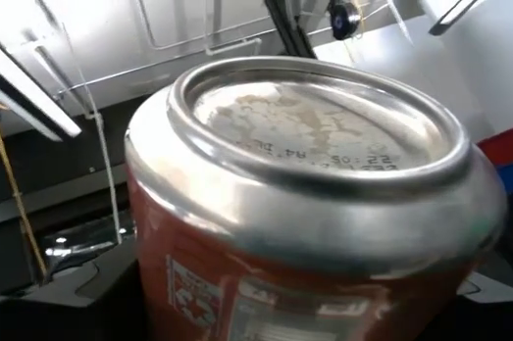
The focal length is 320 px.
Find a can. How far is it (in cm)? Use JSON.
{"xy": [317, 192], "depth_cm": 5.5}
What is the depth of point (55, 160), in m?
4.535
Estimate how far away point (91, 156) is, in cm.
470.2
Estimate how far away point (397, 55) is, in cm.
410.9
